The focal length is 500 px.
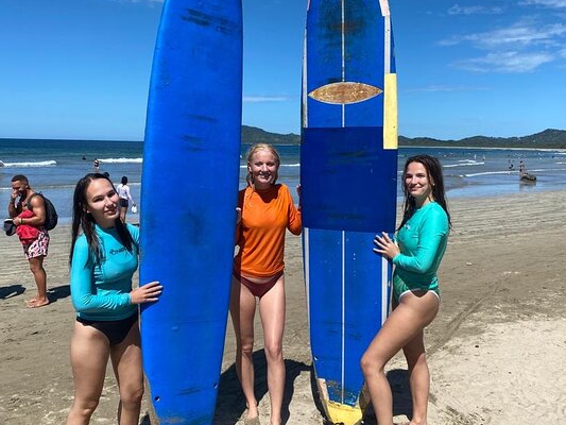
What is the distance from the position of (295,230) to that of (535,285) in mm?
4644

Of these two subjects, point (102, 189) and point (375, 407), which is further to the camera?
point (375, 407)

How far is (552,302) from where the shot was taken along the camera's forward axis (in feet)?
18.9

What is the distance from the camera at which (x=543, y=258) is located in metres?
7.96

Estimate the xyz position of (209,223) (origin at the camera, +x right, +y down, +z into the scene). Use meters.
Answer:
(-0.42, 0.06, 2.92)

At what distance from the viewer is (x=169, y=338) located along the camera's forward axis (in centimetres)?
281

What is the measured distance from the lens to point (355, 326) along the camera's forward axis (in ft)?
11.0

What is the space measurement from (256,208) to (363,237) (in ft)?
2.55

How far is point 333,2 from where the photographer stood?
133 inches

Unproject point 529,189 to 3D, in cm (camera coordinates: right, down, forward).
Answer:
(1074, -100, 2172)

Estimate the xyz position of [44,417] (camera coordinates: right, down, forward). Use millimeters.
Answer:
(-1589, 1360, 3362)

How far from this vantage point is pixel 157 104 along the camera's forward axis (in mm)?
2760

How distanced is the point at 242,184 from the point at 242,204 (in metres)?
21.7

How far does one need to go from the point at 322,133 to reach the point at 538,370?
2.60 metres

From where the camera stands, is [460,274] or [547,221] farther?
[547,221]

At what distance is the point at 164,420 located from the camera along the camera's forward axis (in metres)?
2.83

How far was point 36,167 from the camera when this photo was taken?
34.2 meters

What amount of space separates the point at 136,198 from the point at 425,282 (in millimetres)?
15392

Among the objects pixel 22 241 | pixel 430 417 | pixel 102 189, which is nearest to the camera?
pixel 102 189

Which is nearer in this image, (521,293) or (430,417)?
(430,417)

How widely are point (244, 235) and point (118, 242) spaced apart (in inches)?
32.9

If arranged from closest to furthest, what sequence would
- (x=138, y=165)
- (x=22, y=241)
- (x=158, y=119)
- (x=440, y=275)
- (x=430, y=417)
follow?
(x=158, y=119)
(x=430, y=417)
(x=22, y=241)
(x=440, y=275)
(x=138, y=165)

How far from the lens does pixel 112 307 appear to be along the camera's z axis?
7.50ft
